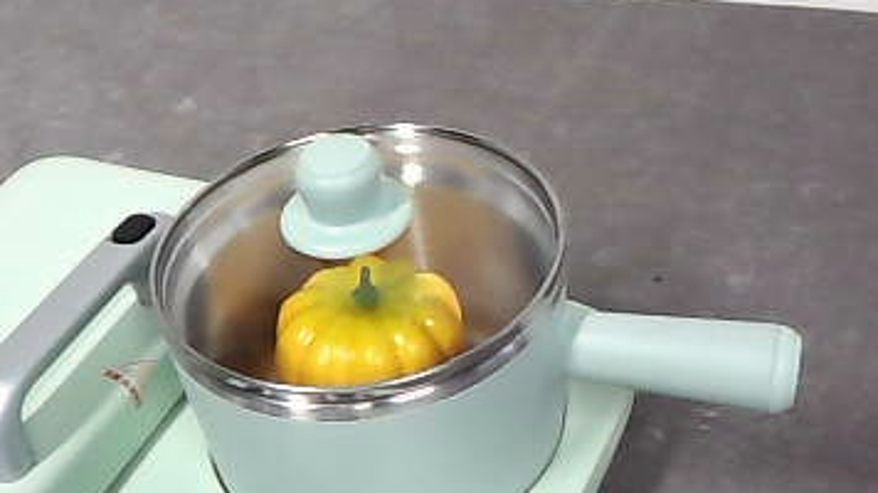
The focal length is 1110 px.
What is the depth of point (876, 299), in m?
0.563
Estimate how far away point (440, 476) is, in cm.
40.5
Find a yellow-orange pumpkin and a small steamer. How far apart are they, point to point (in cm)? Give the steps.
Yellow-orange pumpkin: pixel (366, 321), depth ~ 45.5 cm
Small steamer: pixel (390, 442), depth ~ 38.7 cm
Offset across the image ~ 4.8 cm
Depth offset = 45.5 - 38.7 = 6.8 cm
Straight-line distance = sqrt(offset across the image**2 + depth offset**2) = sqrt(4.8**2 + 6.8**2) = 8.3 cm
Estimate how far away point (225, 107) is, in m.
0.800
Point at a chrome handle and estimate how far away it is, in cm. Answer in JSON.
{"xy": [35, 336], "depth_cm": 45.2}
